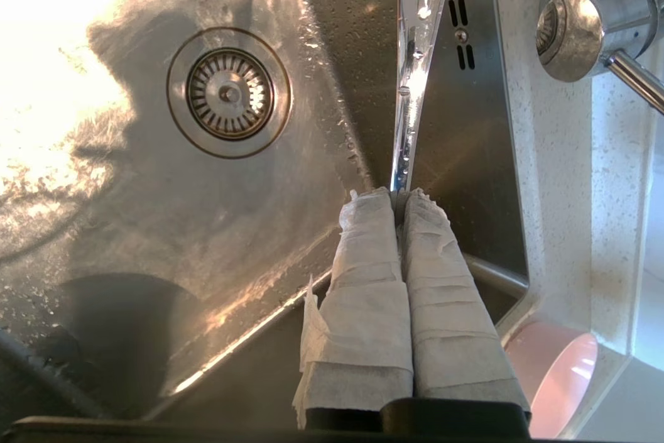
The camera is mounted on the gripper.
Operator: Pretend the robot grabs the pink bowl located at x=551, y=350 and brings it to the drain strainer. Does the gripper carry it left or right in the frame?
Robot: left
Operator: To bring the drain strainer over to the pink bowl located at x=551, y=350, does the robot need to move it down or up in the image?
Robot: down
Operator: Is the drain strainer thinner than 9.5 inches across?
Robot: yes
